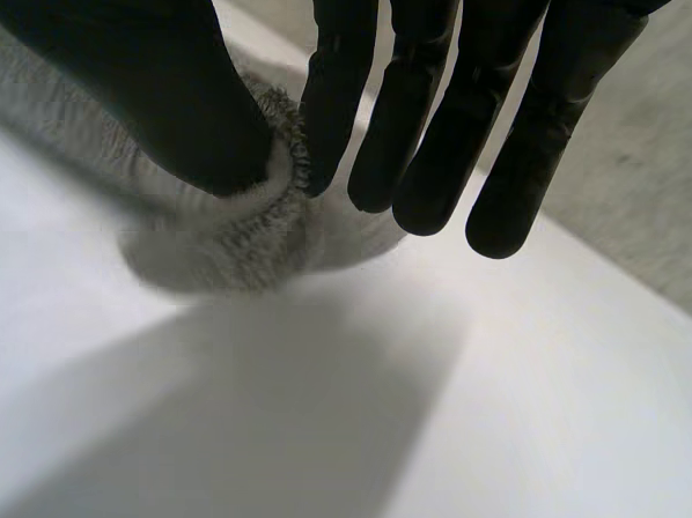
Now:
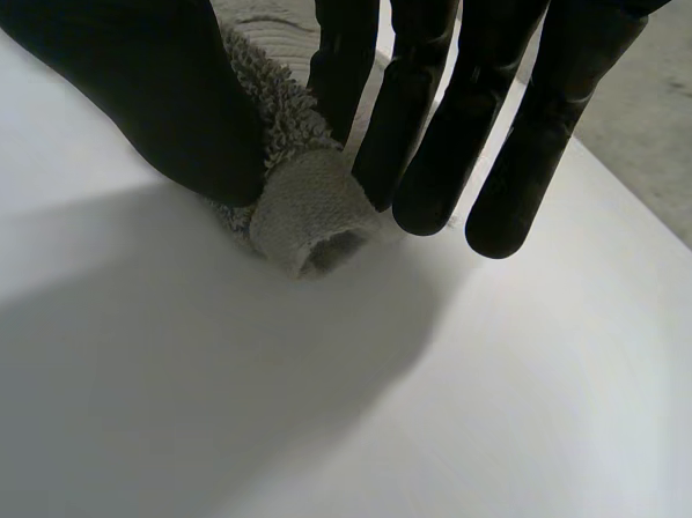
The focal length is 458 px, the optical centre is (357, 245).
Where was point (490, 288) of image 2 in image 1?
[506, 399]
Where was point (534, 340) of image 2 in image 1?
[560, 446]
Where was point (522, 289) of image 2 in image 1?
[536, 392]
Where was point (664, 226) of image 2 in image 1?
[642, 285]
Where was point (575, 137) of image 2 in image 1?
[541, 212]
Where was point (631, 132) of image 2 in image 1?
[592, 202]
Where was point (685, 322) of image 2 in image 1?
[690, 383]
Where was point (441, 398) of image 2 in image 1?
out of view
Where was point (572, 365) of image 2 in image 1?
[602, 465]
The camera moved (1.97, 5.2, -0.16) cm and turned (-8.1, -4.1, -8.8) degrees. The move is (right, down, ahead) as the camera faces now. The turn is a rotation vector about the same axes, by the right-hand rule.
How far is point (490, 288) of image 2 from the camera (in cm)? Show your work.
In image 1: (506, 399)
Lens distortion: small
Without the rotation = (506, 399) rotated by (8.1, 4.1, 8.8) degrees = (516, 356)
Disparity in y = 356 - 288 = 68 px
Pixels from centre = 356 - 245 = 111 px
Depth = (focal length * move down - pixels from centre * move ahead) / disparity = (458 * 5.2 - 111 * (-0.16)) / 68 = (2381.6 - (-17.76)) / 68 = 2399.36 / 68 = 35.3 cm
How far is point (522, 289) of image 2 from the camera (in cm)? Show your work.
In image 1: (536, 392)
Lens distortion: small
Without the rotation = (536, 392) rotated by (8.1, 4.1, 8.8) degrees = (547, 354)
Disparity in y = 354 - 289 = 65 px
Pixels from centre = 354 - 245 = 109 px
Depth = (focal length * move down - pixels from centre * move ahead) / disparity = (458 * 5.2 - 109 * (-0.16)) / 65 = (2381.6 - (-17.44)) / 65 = 2399.04 / 65 = 36.9 cm
